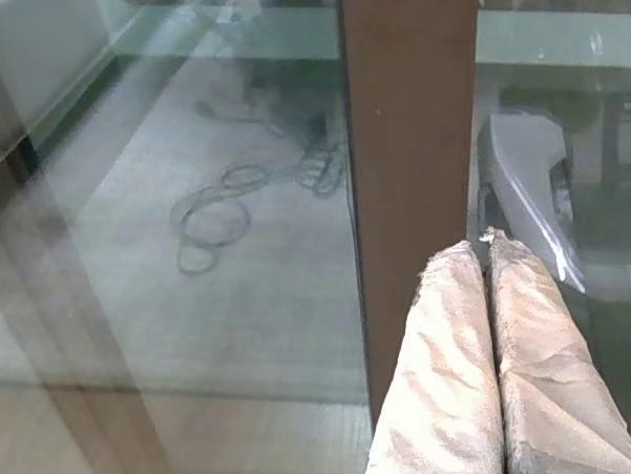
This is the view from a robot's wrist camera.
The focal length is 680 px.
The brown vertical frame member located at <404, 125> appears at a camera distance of 40.9 cm.
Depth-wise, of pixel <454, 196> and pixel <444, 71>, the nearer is pixel <444, 71>.
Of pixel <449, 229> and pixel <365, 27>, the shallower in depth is pixel <365, 27>.
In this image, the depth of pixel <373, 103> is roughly 40.2 cm.
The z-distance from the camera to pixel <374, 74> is 38.9 cm.
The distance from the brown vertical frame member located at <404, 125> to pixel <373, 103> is 2.3 cm.
